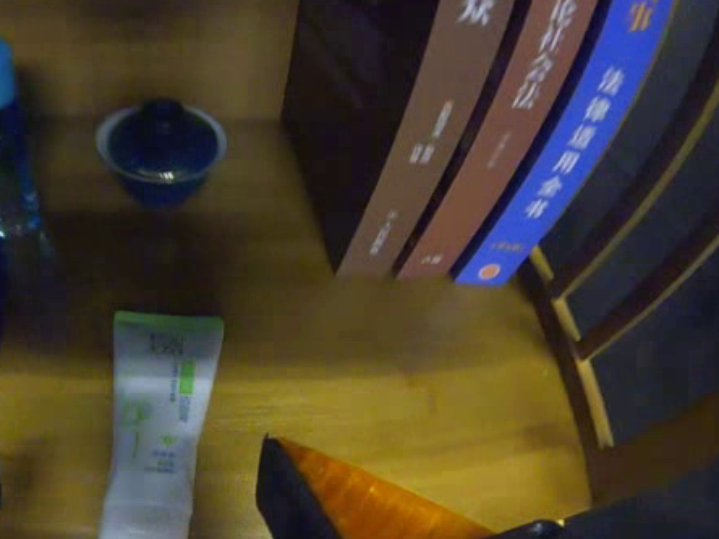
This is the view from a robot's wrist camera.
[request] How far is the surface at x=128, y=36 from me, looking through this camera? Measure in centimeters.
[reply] 30.8
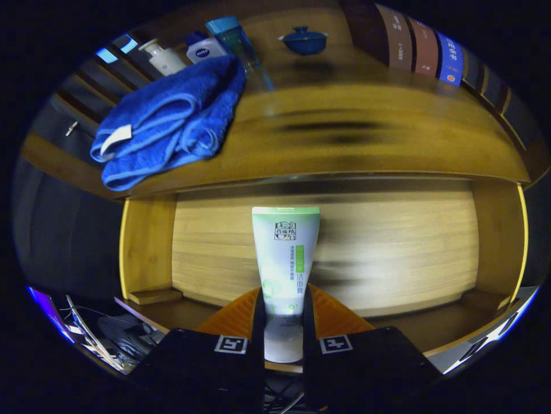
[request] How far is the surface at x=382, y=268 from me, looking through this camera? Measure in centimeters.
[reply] 17.4
